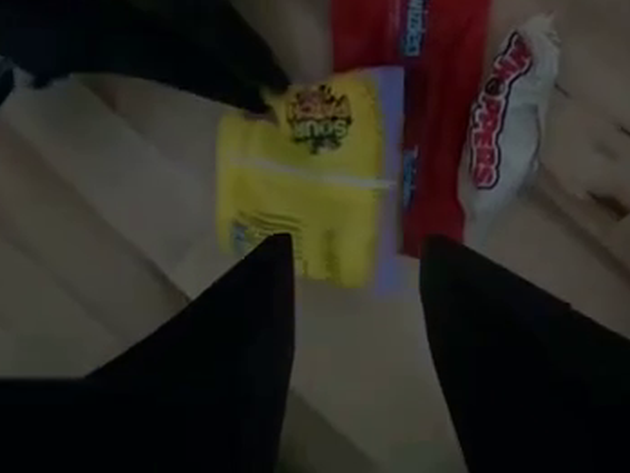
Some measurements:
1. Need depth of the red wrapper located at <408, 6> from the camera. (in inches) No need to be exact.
8 in
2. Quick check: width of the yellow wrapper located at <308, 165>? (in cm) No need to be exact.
7 cm
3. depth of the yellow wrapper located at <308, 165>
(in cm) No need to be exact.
22 cm
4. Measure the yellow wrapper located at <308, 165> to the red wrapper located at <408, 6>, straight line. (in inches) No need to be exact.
3 in
